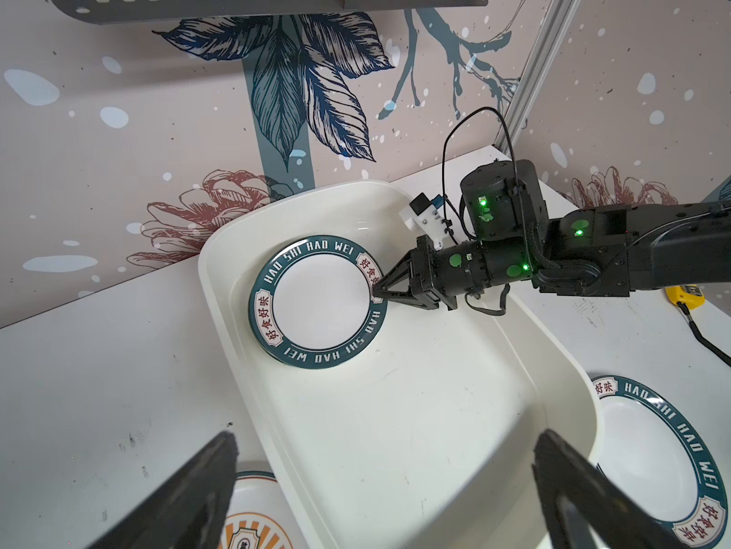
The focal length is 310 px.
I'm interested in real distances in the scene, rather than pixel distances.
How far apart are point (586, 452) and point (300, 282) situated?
39.0 cm

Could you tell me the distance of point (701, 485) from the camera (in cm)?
35.6

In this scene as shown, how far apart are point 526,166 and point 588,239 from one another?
3.40 inches

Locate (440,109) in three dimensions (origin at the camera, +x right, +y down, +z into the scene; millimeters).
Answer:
(160, -329, 640)

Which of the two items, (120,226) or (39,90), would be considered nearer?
(39,90)

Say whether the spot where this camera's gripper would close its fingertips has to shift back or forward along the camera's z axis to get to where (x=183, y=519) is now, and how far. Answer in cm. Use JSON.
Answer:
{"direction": "back", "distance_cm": 2.2}

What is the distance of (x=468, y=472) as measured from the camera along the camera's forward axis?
0.349m

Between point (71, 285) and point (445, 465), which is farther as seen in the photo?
point (71, 285)

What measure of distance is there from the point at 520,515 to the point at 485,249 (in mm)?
253

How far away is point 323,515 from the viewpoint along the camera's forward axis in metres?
0.319

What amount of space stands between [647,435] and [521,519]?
0.822ft

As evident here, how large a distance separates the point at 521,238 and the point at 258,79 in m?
0.384

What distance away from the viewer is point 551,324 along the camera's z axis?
48.5 centimetres

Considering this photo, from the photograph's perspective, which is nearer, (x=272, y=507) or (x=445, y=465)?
(x=272, y=507)

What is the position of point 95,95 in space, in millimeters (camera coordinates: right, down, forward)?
(-283, -176, 339)

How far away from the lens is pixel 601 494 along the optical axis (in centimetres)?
6.7

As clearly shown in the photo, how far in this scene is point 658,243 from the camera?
0.236 metres

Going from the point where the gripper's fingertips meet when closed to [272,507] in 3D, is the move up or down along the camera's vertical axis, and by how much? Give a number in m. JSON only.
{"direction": "down", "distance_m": 0.171}

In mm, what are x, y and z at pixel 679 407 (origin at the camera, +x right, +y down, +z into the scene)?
(456, 180, 421)

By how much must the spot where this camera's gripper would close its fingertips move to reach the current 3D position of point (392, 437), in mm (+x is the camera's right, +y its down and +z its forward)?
(27, 130, 268)

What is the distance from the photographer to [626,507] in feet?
0.206

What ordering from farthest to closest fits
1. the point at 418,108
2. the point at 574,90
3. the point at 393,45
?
1. the point at 574,90
2. the point at 418,108
3. the point at 393,45

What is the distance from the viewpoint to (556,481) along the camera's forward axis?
0.267 feet

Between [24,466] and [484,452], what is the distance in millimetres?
484

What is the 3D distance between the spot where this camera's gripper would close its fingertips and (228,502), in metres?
0.048

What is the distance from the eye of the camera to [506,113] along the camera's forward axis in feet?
2.547

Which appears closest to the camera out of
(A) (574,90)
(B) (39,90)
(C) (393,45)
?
(B) (39,90)
